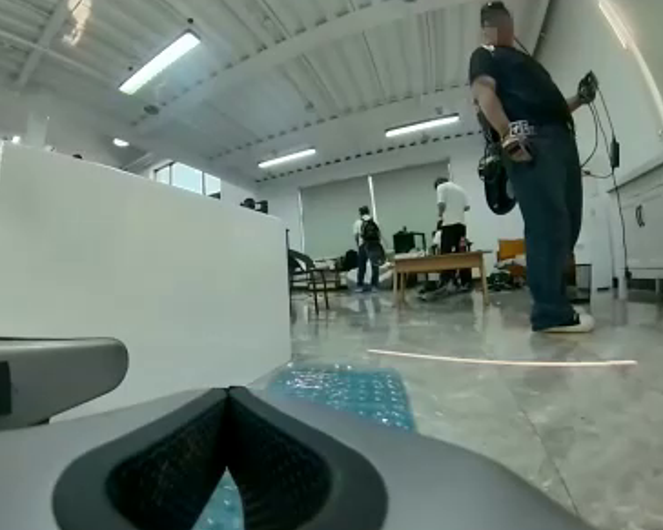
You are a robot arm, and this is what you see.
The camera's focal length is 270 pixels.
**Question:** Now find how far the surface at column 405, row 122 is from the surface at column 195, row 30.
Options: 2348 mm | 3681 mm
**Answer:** 3681 mm

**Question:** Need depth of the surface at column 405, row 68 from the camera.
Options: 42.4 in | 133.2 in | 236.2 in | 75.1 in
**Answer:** 133.2 in

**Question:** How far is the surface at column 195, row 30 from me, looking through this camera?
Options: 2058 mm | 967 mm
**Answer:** 2058 mm

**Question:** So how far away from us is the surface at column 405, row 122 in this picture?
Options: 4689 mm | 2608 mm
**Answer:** 4689 mm

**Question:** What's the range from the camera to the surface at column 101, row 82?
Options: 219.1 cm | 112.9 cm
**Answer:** 219.1 cm

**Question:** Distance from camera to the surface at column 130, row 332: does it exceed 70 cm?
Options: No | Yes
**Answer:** No

